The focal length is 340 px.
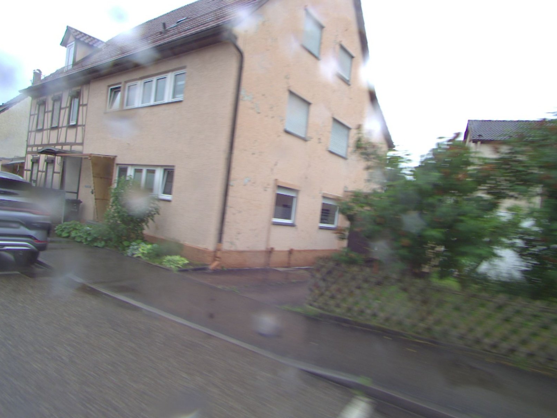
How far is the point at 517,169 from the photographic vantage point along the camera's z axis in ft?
16.1

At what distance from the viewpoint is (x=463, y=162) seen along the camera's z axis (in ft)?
16.8

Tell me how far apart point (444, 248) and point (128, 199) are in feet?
24.3

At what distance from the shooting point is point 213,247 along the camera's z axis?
340 inches

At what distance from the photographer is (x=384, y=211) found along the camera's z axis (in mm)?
5993

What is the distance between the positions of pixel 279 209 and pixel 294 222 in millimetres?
834

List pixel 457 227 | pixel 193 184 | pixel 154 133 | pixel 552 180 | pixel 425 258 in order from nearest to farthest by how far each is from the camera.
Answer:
pixel 552 180, pixel 457 227, pixel 425 258, pixel 193 184, pixel 154 133

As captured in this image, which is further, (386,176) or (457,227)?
(386,176)

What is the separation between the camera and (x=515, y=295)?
5.26 meters

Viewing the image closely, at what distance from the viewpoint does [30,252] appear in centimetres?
579

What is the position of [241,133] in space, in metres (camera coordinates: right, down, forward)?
(-0.98, -1.89, 9.00)

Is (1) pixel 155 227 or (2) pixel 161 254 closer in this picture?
(2) pixel 161 254

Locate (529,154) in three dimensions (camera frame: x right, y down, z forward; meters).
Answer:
(3.49, -0.72, 4.86)

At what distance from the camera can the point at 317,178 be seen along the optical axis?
12.2 metres

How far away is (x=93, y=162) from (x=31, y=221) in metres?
6.22

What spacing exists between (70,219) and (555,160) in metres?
14.0

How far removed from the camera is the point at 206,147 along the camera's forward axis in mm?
9024

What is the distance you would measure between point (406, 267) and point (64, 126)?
15457 millimetres

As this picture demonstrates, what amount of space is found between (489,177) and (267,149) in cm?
602

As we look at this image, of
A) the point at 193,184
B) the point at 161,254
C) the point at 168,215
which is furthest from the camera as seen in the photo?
the point at 168,215

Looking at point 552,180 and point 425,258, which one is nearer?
point 552,180

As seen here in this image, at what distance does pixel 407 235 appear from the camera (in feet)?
17.3

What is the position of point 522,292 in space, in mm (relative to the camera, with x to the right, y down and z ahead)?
(3716, 1220, 5279)
